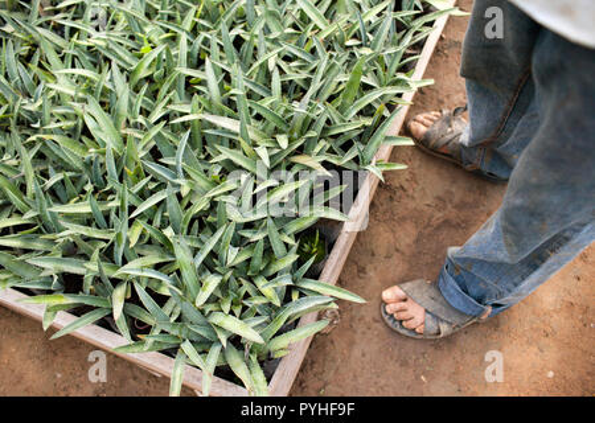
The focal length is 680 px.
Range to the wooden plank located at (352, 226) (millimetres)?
roughly 1586 millimetres

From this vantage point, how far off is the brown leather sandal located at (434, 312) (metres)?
roughly 1.729 metres

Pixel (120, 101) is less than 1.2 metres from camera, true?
no

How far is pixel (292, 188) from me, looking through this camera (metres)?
roughly 1.469 metres

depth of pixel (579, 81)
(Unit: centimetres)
roughly 103.1 centimetres

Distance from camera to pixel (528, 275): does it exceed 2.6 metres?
no

